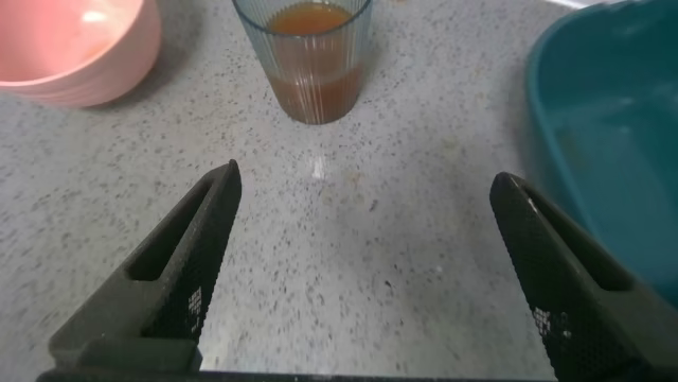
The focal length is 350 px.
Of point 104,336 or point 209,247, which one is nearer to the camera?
point 104,336

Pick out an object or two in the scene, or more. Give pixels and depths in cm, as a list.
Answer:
- cup (307, 48): 19.3 cm
- bowl (73, 48): 30.1 cm

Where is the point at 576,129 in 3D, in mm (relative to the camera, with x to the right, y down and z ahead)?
(196, -53, 278)

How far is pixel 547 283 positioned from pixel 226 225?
0.303 feet

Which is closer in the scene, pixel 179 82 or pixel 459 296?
pixel 459 296

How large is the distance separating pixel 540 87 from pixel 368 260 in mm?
175

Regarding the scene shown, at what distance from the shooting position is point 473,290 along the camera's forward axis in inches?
9.59

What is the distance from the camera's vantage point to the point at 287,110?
27.5cm

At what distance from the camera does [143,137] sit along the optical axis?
28.8 centimetres

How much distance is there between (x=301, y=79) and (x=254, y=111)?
88 millimetres

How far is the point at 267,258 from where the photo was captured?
0.254 meters

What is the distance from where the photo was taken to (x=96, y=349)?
0.061m

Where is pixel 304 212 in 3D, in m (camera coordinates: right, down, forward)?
(-0.024, 0.014, 0.264)

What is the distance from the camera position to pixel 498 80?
0.299 meters

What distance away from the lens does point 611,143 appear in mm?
275

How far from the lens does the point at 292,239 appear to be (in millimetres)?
258

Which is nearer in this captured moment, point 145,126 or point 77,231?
point 77,231

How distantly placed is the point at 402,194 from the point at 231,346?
164 mm
